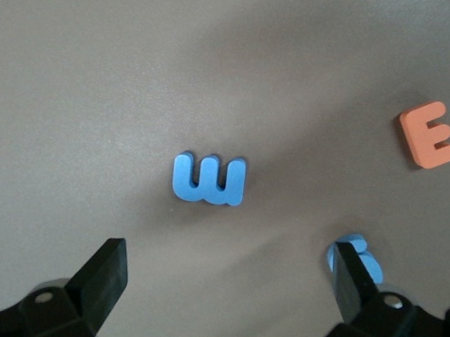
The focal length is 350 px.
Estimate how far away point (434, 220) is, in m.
0.189
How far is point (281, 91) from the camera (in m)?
0.182
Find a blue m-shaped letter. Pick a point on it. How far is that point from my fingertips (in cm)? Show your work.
Where the fingertips would meet: pixel (230, 258), depth: about 16.4 cm
Blue m-shaped letter: pixel (210, 179), depth: about 18.2 cm
Forward = object depth - fingertip depth = 18.2 - 16.4 = 1.8 cm
Right of the fingertips: about -1.1 cm
Down from the fingertips: about -3.4 cm
Distance = sqrt(forward^2 + right^2 + down^2) = sqrt(1.8^2 + (-1.1)^2 + (-3.4)^2) = 4.0 cm
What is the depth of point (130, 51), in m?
0.181
